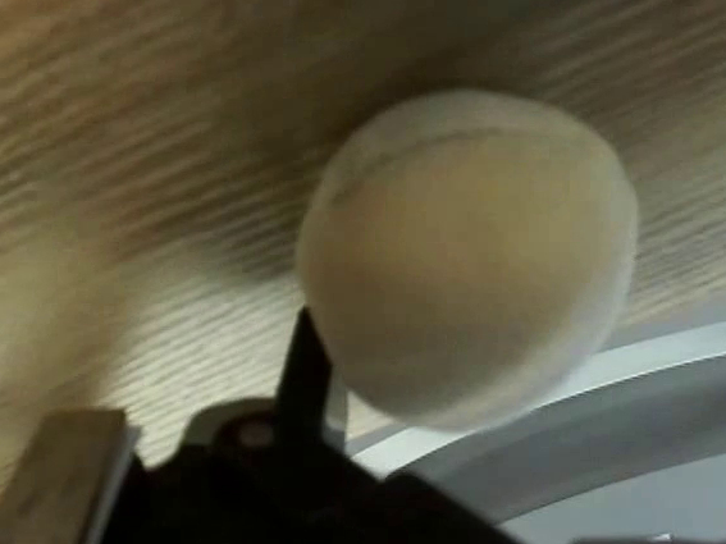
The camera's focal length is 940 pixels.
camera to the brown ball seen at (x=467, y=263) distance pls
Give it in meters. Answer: Its depth is about 0.123 meters.
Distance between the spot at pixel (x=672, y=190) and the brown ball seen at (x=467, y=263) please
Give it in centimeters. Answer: About 5.2 centimeters apart.
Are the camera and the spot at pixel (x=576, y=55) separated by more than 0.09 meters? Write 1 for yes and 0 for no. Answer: 1
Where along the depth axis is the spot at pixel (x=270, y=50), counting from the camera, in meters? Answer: Looks like 0.119 meters.
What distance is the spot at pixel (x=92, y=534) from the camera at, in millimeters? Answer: Its depth is about 99 millimeters.
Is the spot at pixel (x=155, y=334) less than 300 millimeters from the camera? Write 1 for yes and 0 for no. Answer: 1
